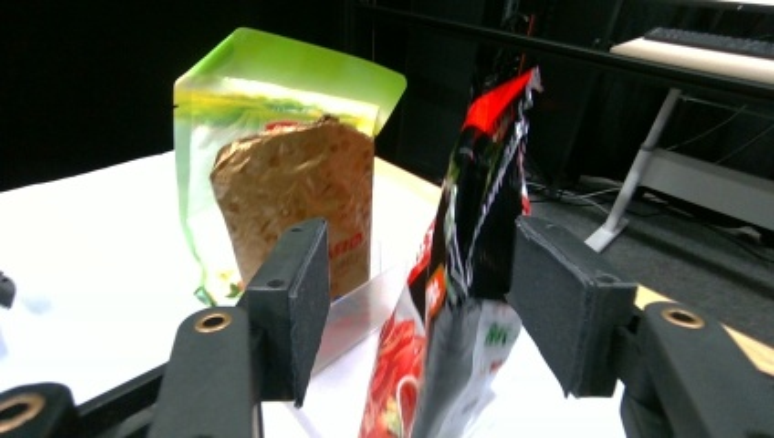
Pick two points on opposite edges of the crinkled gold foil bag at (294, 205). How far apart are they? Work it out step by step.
Real span ≈ 9.0 cm
Endpoints: (218, 203), (372, 209)
Span in pixels = √((372 - 218)² + (209 - 203)²) = 154 px
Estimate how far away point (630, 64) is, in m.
0.878
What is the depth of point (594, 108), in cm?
179.7
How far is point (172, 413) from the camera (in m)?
0.047
